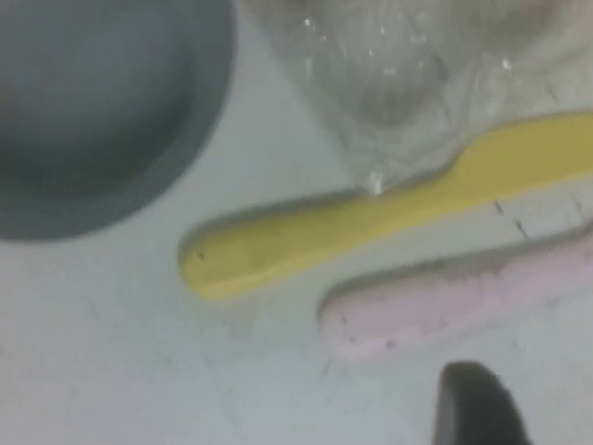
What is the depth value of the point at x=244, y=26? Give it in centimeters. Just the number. 31
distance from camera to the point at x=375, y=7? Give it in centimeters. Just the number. 30
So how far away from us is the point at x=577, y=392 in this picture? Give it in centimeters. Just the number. 10
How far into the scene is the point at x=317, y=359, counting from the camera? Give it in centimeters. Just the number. 30
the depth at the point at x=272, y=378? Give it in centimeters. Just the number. 30
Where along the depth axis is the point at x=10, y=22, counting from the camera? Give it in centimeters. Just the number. 31
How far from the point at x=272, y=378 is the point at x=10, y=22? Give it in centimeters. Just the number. 16
